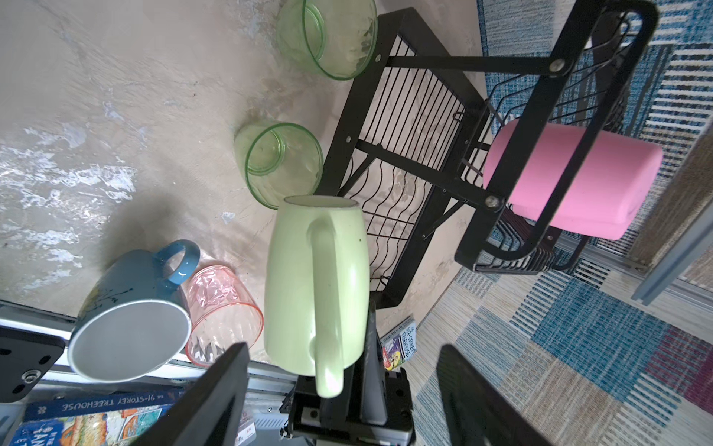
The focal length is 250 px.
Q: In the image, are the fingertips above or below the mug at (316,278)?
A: below
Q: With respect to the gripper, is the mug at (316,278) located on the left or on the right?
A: left
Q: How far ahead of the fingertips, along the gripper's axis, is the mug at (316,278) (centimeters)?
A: 4.6 centimeters
